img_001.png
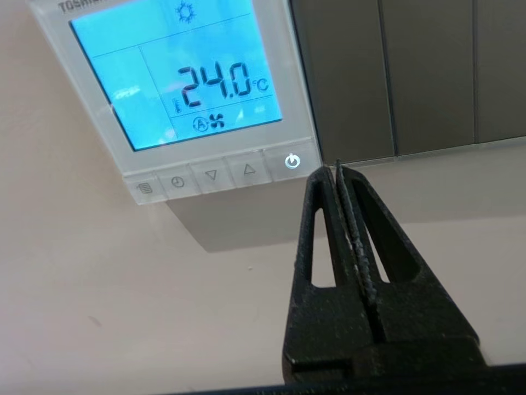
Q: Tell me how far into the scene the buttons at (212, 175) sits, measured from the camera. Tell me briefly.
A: Roughly 0.146 m from the viewpoint.
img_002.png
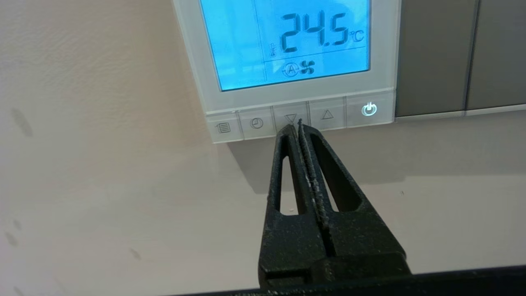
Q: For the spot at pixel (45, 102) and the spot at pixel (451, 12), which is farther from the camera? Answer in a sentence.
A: The more distant is the spot at pixel (45, 102).
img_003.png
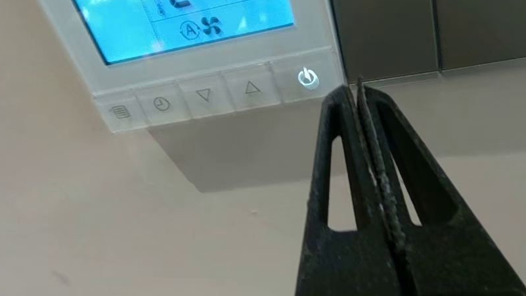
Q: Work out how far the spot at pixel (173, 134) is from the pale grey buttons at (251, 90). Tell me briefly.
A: Straight line: 0.050 m.
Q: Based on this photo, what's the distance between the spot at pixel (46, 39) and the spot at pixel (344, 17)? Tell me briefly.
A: Somewhere around 0.106 m.
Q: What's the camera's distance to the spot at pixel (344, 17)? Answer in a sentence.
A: Its depth is about 0.118 m.
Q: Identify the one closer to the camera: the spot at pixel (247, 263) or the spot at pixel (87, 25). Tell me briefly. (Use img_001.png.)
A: The spot at pixel (87, 25), it seems.
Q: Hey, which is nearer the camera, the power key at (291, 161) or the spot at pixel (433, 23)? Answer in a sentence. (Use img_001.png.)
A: It looks like the spot at pixel (433, 23) is nearer.
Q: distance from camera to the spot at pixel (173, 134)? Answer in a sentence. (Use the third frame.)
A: I'd estimate 0.169 m.
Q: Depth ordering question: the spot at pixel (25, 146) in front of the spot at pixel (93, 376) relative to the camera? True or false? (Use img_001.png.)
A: True
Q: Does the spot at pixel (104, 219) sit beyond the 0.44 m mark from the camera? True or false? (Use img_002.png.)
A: False
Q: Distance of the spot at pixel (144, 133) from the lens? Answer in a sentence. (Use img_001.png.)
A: I'd say 0.141 m.
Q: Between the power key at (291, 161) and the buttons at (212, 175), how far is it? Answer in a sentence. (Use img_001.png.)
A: The distance is about 0.034 m.
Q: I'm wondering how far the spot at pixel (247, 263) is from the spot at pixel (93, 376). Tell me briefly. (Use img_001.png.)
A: ~0.180 m
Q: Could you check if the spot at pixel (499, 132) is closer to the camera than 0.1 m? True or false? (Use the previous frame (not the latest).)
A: False
